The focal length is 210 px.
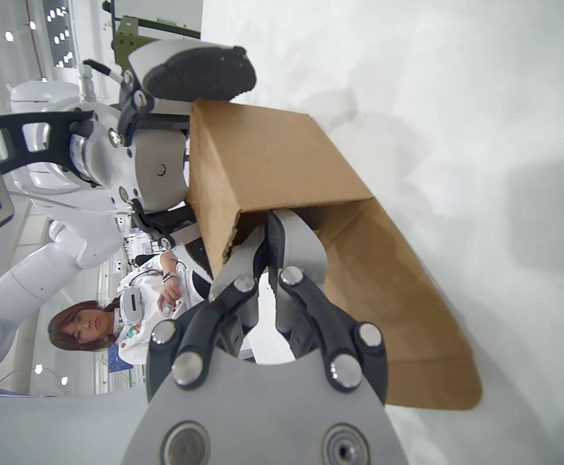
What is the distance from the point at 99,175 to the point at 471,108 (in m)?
0.211

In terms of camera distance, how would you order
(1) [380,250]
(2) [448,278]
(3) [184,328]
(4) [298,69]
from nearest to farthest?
1. (3) [184,328]
2. (2) [448,278]
3. (1) [380,250]
4. (4) [298,69]

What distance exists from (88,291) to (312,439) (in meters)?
5.977

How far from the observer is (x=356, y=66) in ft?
0.381

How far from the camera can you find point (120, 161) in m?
0.129

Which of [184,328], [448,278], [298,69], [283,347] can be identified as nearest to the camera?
[184,328]

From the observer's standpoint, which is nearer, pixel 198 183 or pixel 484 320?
pixel 484 320

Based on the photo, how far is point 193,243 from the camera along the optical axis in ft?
0.486

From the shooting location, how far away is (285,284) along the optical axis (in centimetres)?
8.3

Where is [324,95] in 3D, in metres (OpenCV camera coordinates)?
(0.031, -0.083, 0.139)

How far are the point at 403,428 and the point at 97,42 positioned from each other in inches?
250.70

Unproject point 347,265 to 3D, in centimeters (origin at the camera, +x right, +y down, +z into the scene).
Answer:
(4.6, 3.1, 13.8)

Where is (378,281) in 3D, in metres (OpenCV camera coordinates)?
(0.058, 0.036, 0.119)

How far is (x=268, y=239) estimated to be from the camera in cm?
11.2

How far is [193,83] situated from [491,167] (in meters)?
0.130

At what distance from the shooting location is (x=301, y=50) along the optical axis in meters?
0.149

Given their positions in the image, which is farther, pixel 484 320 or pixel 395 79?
pixel 395 79

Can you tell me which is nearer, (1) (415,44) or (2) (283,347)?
(1) (415,44)

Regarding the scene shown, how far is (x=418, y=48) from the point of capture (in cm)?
8.9

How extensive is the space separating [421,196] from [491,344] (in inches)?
2.73

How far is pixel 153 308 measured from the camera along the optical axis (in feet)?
2.772

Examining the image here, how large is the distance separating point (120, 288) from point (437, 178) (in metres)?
1.224

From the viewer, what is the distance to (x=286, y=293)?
0.083 m
